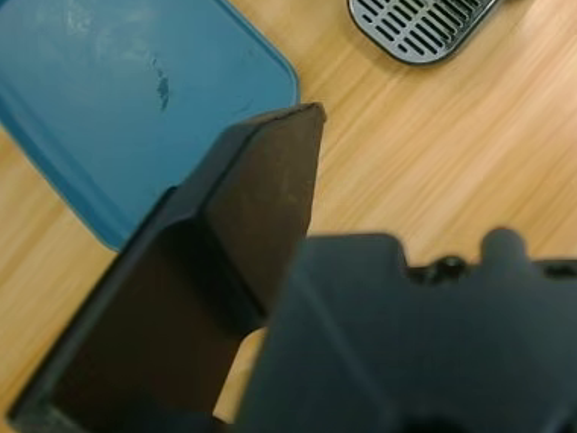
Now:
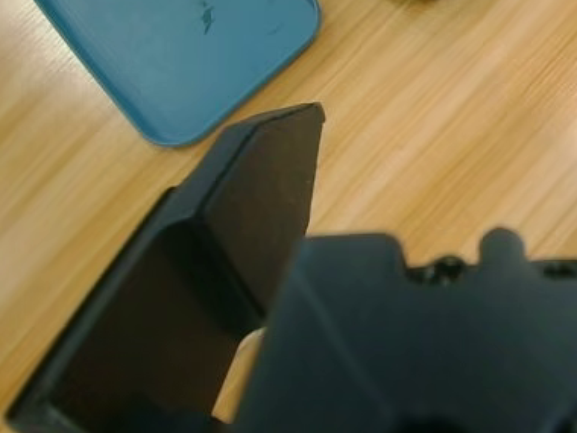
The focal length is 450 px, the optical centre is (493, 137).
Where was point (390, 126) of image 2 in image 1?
[388, 224]
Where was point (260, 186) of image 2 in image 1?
on the gripper
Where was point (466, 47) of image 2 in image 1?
[474, 127]
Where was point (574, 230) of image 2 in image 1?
out of view
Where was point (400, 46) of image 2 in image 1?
[395, 125]
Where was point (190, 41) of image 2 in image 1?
[145, 119]
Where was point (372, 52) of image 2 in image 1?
[363, 132]
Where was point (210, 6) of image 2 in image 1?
[165, 75]
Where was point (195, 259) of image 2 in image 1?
on the gripper
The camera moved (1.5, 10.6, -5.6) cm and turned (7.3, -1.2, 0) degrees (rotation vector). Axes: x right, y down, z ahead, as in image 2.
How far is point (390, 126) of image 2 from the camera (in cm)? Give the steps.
In image 1: (388, 224)
Lens distortion: small
Without the rotation = (388, 224) rotated by (-7.3, 1.2, 0) degrees = (395, 285)
Disparity in y = 285 - 126 = 159 px
Pixels from centre = 285 - 137 = 148 px
Depth = (focal length · move down - pixels from centre · move ahead) / disparity = (450 · 10.6 - 148 · (-5.6)) / 159 = (4770 - (-828.8)) / 159 = 5598.8 / 159 = 35.2 cm
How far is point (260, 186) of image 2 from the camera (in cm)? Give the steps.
In image 1: it moves with the camera, so can't triangulate
Estimated depth ≈ 9.0 cm
